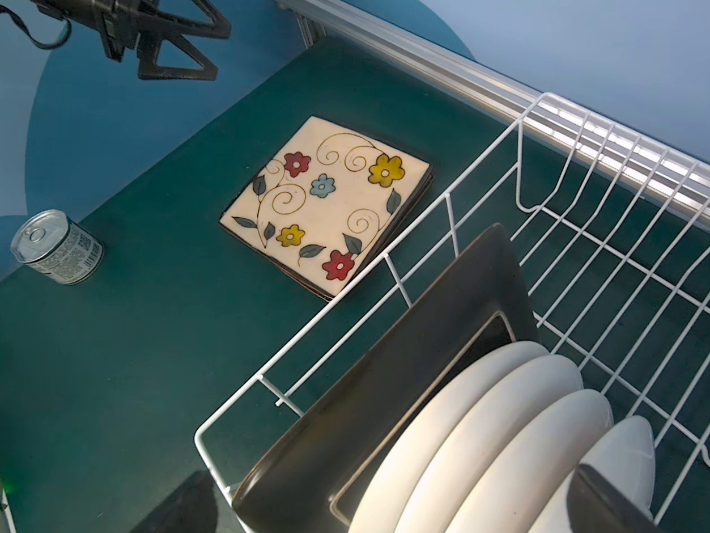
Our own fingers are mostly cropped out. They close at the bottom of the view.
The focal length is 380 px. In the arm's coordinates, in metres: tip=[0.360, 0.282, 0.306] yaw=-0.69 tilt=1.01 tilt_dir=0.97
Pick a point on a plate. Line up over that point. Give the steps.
Plate: pixel (393, 483)
Going straight down, the gripper lands at: (410, 498)
Offset right in the image: about -0.009 m
Offset up in the image: about 0.007 m
Image right, in the arm's axes = (cos(yaw), sin(yaw)) = (cos(-0.69), sin(-0.69)) = (0.771, -0.637)
Image up, in the arm's axes = (-sin(yaw), cos(yaw)) = (0.637, 0.771)
Move = offset right * image right + offset up * image up = -0.009 * (0.771, -0.637) + 0.007 * (0.637, 0.771) = (-0.002, 0.011) m
Target = tip + move = (0.360, 0.282) + (-0.002, 0.011) = (0.358, 0.293) m
Distance to move = sqrt((-0.002)^2 + 0.011^2) = 0.011 m
Lined up already (within 0.02 m)? 0.011 < 0.02, so yes
